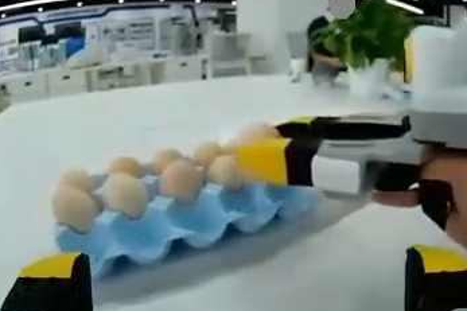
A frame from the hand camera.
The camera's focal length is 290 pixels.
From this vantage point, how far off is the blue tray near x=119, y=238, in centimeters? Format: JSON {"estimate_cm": 19.2}
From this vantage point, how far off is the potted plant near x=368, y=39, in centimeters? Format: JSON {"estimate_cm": 79.0}
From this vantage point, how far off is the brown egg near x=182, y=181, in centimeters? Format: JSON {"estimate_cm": 24.3}
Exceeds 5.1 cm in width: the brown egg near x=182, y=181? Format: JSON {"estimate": false}
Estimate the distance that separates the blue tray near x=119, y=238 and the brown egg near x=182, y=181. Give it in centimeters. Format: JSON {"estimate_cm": 7.6}
